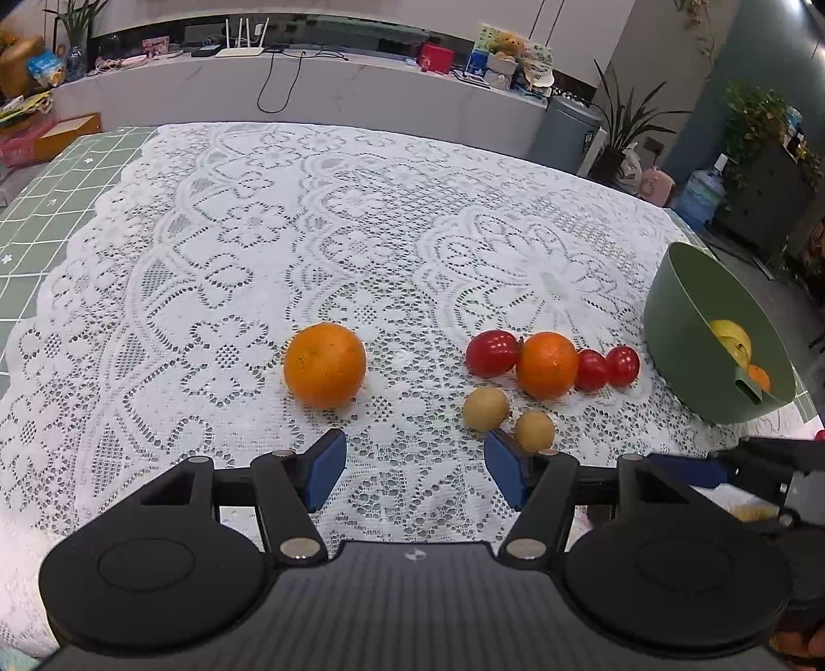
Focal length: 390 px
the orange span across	0.044m
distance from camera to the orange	0.191m
